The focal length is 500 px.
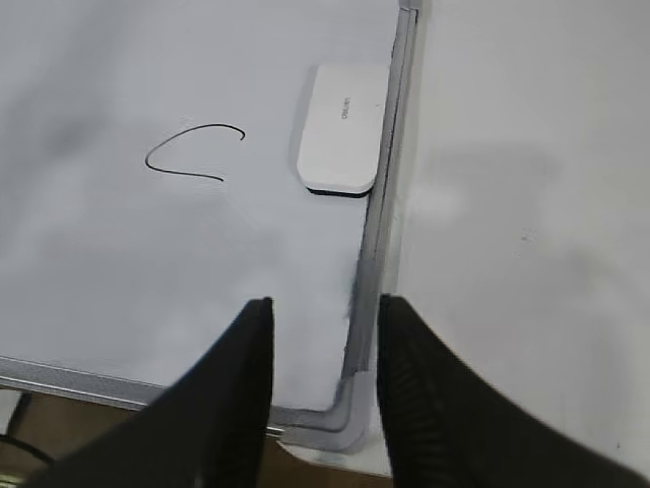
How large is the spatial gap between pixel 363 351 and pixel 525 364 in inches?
4.41

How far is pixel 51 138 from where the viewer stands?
0.443 meters

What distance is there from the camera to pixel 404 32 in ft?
1.606

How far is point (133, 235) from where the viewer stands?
39.3cm

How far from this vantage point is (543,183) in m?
0.406

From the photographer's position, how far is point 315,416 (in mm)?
325

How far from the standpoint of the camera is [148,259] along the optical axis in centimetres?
38.2

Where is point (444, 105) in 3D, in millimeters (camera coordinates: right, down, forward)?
(105, -108, 449)

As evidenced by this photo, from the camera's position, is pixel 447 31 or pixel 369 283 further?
pixel 447 31

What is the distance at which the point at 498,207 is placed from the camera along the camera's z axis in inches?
15.64

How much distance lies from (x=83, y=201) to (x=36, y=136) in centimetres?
9.0

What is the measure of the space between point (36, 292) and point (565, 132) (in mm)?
442

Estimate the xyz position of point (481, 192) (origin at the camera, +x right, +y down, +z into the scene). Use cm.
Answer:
(12.5, -2.6, 40.5)

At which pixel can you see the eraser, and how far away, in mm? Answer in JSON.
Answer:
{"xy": [342, 127], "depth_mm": 397}

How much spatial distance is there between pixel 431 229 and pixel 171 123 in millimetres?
245

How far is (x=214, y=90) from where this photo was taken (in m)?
0.461

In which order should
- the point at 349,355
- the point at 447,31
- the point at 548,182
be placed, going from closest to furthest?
the point at 349,355 < the point at 548,182 < the point at 447,31

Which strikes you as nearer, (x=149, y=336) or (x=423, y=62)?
(x=149, y=336)
